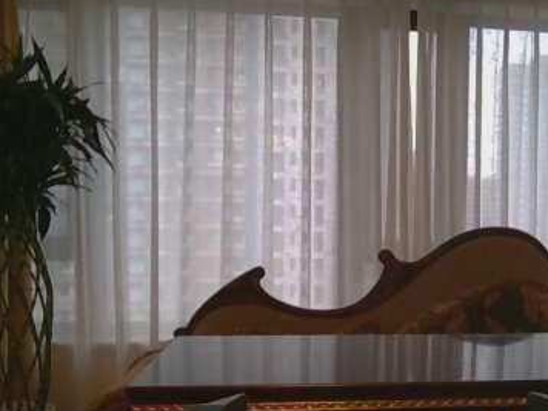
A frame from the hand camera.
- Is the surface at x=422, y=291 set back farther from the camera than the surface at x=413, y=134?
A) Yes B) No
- B) No
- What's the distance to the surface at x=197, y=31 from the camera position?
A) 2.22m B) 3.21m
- B) 3.21m
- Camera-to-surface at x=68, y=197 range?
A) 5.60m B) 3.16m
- B) 3.16m
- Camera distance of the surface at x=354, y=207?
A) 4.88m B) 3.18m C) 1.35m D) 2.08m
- B) 3.18m
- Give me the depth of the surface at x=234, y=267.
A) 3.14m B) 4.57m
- A) 3.14m
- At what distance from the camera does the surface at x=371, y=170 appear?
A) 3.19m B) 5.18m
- A) 3.19m
